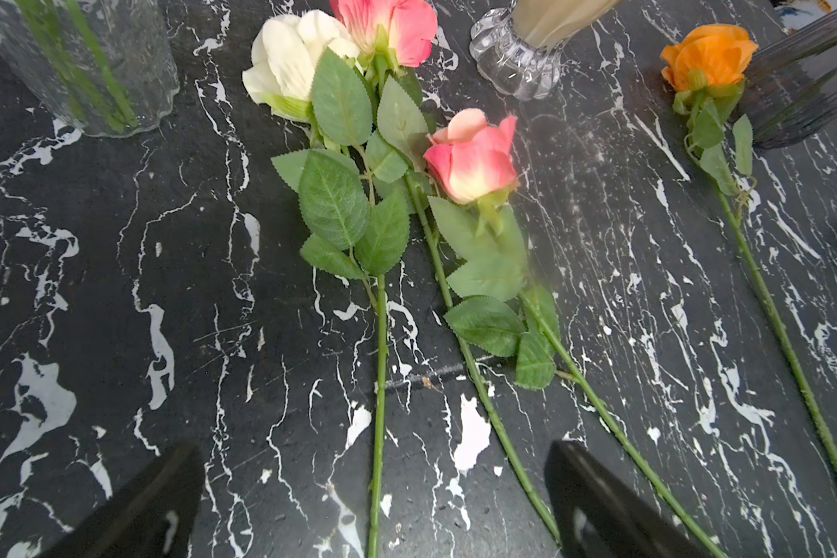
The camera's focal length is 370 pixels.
**in my own camera frame should I move up or down so I'm pointing straight at the cream rose located at (291,62)
A) up
B) down**
A)

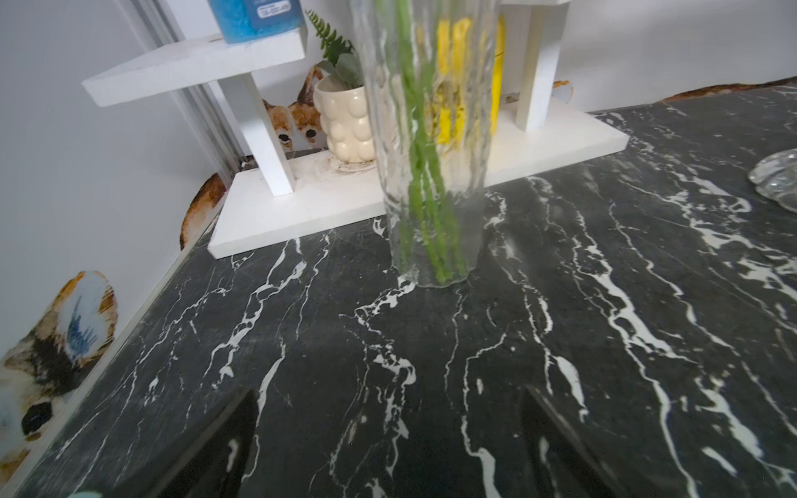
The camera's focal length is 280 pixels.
**in my own camera frame should I move up or down so I'm pointing straight at the cream pot located at (347,125)
A) up
B) down**
A)

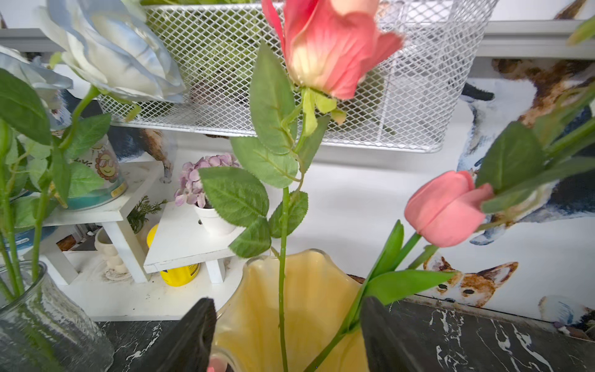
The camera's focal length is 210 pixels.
**in my own camera frame should I move up or down so I'm pointing straight at the pink tulip bud located at (448,207)
A) up
B) down**
A)

